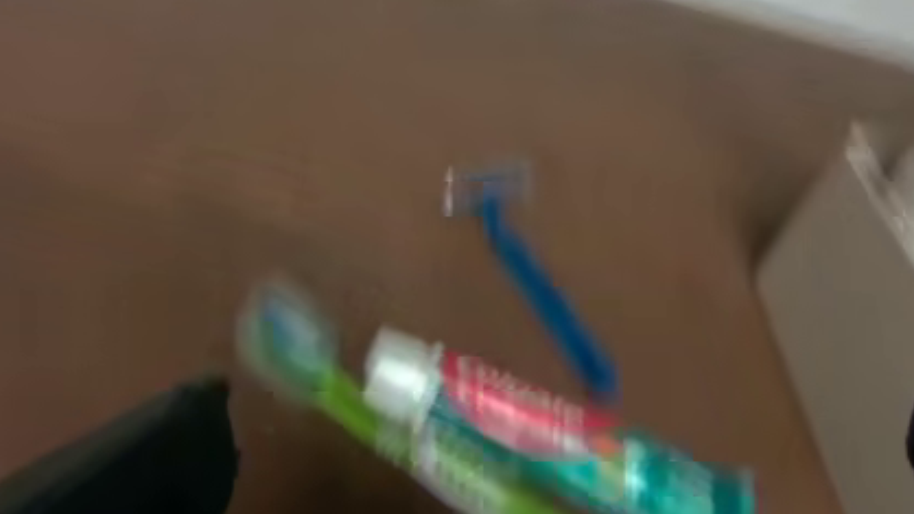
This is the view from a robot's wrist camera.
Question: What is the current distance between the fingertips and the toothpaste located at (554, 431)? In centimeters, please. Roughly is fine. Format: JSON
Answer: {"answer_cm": 16}

